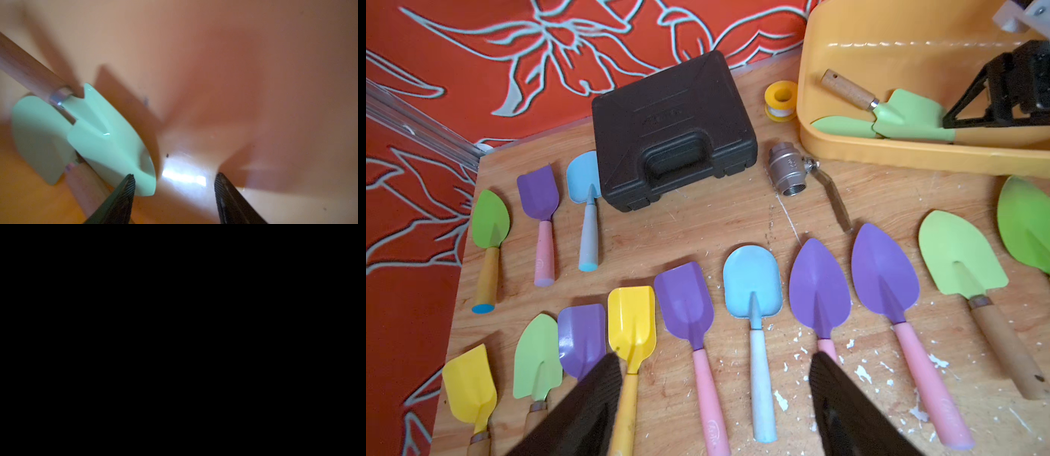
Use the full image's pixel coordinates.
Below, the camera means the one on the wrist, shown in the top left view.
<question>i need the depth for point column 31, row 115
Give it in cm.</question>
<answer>13.4</answer>
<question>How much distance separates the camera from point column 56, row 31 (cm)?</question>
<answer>11.1</answer>
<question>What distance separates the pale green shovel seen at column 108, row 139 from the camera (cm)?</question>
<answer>11.3</answer>
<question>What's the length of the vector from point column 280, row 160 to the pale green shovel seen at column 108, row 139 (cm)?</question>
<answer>13.2</answer>
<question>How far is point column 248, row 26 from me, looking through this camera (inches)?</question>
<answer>2.9</answer>
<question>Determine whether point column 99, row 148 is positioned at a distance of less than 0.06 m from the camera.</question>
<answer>No</answer>
